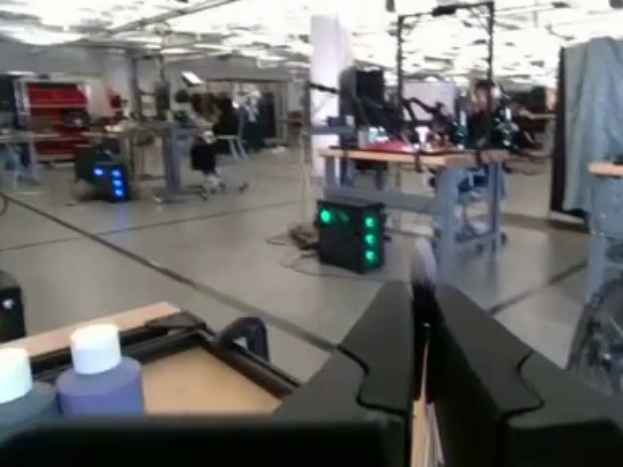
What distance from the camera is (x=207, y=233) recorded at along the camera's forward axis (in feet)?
15.69

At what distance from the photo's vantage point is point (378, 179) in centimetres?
407.0

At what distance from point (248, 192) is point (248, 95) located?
1.14m

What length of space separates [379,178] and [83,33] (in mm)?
3554

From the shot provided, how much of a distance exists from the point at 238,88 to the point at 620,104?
3.79 meters

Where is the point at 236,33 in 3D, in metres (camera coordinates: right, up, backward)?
(-0.763, 2.088, -5.560)

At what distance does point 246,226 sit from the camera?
16.362 ft

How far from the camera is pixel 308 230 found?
4.49 metres

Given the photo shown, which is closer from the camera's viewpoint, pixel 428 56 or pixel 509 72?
pixel 428 56

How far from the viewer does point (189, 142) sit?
5.98 metres

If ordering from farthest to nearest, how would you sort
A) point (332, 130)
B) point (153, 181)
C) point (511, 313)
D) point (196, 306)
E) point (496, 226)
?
1. point (153, 181)
2. point (332, 130)
3. point (496, 226)
4. point (196, 306)
5. point (511, 313)

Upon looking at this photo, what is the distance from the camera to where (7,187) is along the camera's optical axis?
6.07 meters

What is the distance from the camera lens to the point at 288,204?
222.29 inches

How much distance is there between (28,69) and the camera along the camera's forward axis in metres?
5.51

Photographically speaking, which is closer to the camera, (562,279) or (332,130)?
(562,279)

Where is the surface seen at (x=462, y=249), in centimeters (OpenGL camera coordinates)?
(104.8, -11.2, -355.9)

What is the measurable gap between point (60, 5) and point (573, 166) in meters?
5.18

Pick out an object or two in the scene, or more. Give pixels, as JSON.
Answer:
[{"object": "held brush", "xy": [423, 272]}]
